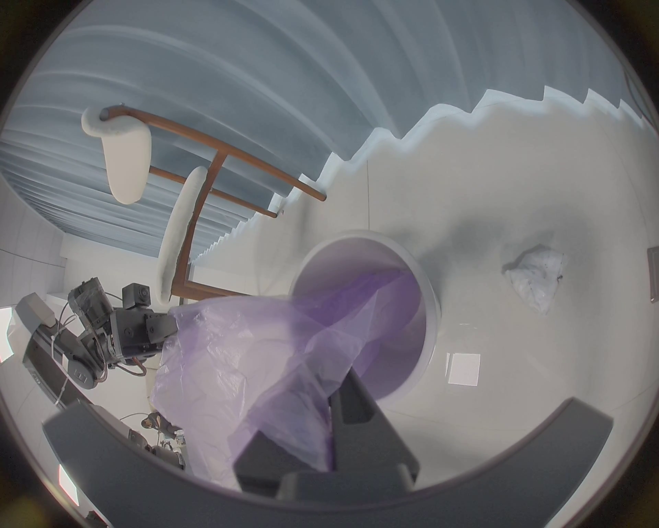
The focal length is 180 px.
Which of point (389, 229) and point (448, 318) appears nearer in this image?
point (448, 318)

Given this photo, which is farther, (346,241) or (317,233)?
(317,233)

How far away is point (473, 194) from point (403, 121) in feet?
0.91

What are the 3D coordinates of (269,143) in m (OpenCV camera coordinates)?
(-0.192, -0.389, 0.488)

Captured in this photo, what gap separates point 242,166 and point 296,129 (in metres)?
0.25

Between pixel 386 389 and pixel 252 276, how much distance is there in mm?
877

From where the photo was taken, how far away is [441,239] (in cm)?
35.7

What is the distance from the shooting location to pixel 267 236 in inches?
34.30

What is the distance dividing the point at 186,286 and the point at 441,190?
0.63 meters

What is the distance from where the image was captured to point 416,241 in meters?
0.40

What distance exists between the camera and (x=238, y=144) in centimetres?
47.6

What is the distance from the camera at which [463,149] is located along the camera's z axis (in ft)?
1.09

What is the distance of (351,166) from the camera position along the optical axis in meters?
0.58

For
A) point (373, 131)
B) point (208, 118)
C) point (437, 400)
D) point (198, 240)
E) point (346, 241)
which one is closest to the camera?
point (346, 241)

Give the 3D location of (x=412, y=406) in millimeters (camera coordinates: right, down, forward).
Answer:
(189, 319, 313)

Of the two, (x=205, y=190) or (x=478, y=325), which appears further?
(x=205, y=190)

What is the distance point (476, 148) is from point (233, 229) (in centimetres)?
145.8

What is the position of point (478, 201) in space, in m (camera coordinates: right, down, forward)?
(0.329, -0.137, 0.305)

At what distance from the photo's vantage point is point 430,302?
15.2 centimetres

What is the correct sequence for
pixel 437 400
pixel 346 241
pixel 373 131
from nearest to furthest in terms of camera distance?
pixel 346 241 → pixel 437 400 → pixel 373 131

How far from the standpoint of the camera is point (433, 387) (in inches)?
11.75

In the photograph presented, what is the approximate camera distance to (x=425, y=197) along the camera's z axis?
1.288 feet

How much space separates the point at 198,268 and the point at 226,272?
123.7 centimetres
